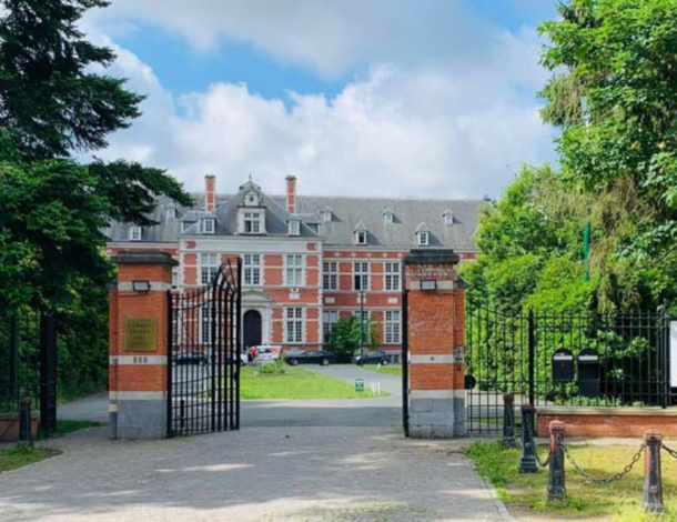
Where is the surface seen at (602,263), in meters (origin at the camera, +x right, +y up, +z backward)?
(6.34, -0.07, -21.27)

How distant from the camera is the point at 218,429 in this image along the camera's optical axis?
16.6 metres

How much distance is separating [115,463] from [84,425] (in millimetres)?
6045

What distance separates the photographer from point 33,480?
1145 cm

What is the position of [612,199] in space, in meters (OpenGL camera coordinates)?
(6.55, 1.48, -21.17)

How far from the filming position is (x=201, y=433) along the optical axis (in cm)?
1623

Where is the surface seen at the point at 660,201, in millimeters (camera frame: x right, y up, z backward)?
(6462, 1190, -17719)

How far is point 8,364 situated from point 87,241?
17.5 feet

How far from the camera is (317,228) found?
68938 mm

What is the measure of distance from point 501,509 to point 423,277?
646 centimetres

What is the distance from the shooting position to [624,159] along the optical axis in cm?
1452

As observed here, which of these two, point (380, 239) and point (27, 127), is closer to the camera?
point (27, 127)

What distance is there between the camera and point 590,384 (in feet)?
51.5

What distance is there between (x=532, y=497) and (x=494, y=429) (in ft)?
21.4

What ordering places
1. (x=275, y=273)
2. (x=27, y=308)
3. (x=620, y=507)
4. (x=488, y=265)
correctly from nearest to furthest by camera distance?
1. (x=620, y=507)
2. (x=27, y=308)
3. (x=488, y=265)
4. (x=275, y=273)

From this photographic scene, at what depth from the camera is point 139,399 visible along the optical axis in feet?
50.7

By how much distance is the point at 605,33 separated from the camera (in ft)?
47.2

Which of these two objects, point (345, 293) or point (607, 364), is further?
point (345, 293)

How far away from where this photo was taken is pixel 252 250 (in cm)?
6688

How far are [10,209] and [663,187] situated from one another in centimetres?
1064

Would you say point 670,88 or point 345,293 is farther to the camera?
point 345,293

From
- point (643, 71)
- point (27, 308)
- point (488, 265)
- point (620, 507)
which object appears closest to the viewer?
point (620, 507)

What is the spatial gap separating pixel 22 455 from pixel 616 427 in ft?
32.0
